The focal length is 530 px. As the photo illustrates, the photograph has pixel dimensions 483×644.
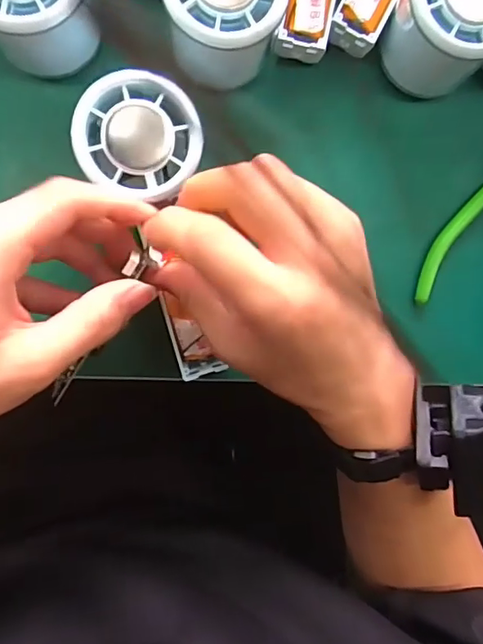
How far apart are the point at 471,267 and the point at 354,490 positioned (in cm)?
15.9

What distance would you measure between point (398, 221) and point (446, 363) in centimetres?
9.7

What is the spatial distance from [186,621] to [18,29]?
0.311m

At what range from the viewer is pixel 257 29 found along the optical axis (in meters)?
0.236

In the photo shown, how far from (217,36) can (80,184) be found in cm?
9.3

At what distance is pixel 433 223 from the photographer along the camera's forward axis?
0.313m

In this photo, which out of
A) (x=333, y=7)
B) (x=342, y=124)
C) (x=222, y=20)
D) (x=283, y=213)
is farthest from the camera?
(x=342, y=124)

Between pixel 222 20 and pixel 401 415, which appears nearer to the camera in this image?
pixel 222 20

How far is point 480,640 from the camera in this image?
0.291 meters

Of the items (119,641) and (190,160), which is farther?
(119,641)

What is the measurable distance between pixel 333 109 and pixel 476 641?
306 mm

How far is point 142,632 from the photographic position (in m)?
0.286

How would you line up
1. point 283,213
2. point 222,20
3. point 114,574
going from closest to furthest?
point 283,213
point 222,20
point 114,574

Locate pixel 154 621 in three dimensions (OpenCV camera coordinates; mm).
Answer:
(-47, 163, 298)

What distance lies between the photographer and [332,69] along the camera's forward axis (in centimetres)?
29.8

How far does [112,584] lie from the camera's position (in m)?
0.331

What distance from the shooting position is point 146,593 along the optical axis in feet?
1.056

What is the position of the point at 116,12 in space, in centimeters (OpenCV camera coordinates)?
(-6.8, -16.9, 28.3)

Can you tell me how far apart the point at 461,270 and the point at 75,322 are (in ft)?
0.766

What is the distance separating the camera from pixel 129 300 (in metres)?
0.236

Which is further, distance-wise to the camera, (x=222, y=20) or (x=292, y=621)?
(x=292, y=621)

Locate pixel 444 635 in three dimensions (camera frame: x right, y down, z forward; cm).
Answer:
(11.5, 17.5, 30.0)

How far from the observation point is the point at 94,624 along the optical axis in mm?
291
